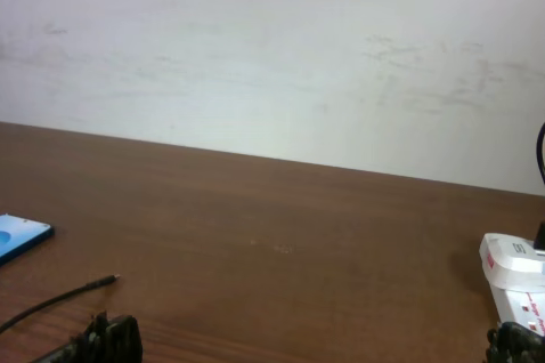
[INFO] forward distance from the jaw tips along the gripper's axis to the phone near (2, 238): 26cm.
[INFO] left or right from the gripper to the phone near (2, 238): Left.
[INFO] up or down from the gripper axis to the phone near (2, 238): Down.
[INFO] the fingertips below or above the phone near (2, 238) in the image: Below.
